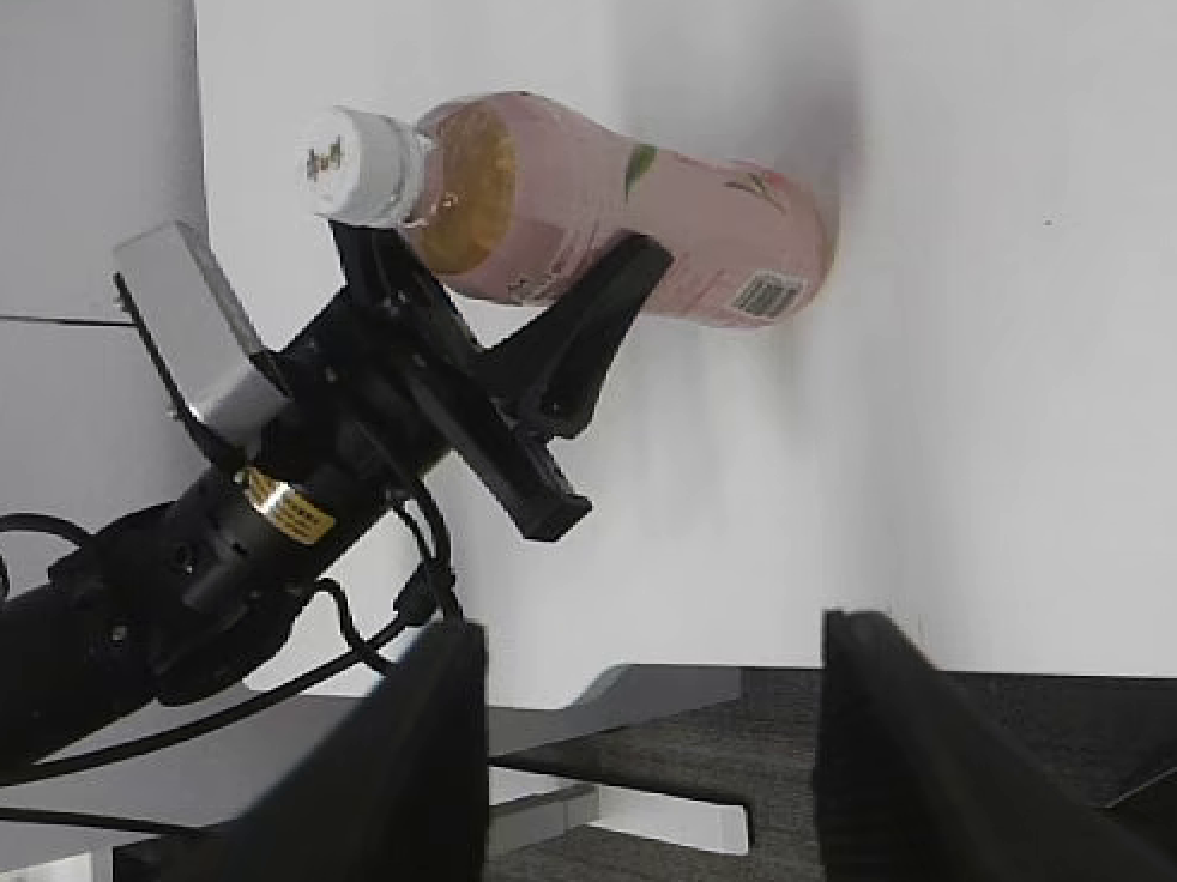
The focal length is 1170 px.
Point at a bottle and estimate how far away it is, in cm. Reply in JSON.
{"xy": [612, 207], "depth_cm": 37.1}
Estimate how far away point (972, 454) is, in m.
0.42
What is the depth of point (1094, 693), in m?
1.17
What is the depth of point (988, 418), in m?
0.42
